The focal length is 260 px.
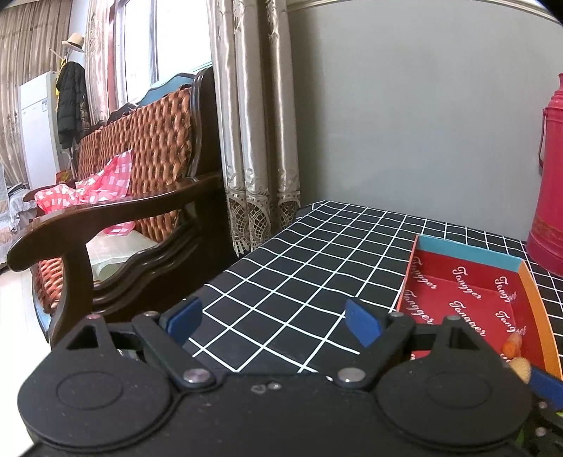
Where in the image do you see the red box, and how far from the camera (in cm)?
(468, 253), 26.9 cm

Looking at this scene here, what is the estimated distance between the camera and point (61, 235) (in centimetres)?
36.2

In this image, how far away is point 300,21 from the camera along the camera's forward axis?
1.617 feet

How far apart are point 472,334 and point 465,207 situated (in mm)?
515

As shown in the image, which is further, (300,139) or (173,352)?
(300,139)

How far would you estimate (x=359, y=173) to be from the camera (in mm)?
581

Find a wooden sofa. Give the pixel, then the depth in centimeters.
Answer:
(141, 196), 52.7 centimeters

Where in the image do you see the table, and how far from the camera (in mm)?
[299,253], 404 mm

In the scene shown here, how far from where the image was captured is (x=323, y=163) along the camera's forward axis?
625 millimetres

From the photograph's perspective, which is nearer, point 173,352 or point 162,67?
point 173,352

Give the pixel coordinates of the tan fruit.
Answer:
[520, 367]

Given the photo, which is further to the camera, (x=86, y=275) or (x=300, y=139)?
(x=300, y=139)

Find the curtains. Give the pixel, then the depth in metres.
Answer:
[253, 122], 0.525 metres

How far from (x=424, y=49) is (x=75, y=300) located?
35.45 inches

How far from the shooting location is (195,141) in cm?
66.0

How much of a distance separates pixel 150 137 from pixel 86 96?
1.194 metres

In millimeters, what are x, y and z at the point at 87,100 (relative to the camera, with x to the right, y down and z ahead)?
(-1306, -957, 1250)

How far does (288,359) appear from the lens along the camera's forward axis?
0.224 m

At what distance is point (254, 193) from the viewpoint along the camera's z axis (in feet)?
1.905

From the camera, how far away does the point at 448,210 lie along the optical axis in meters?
0.480

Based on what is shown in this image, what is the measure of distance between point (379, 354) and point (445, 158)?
1.759ft

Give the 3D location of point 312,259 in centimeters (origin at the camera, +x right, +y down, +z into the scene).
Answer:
(5.3, 3.1, 38.3)
